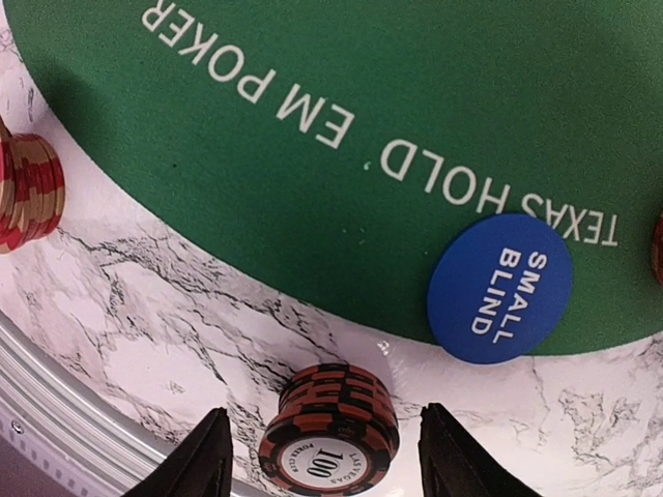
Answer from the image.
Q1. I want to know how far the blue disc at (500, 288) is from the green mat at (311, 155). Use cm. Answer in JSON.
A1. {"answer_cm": 6.5}

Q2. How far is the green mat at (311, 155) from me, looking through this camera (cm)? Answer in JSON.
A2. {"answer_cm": 9.1}

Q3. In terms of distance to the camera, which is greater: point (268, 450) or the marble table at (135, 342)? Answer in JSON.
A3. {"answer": "marble table at (135, 342)"}

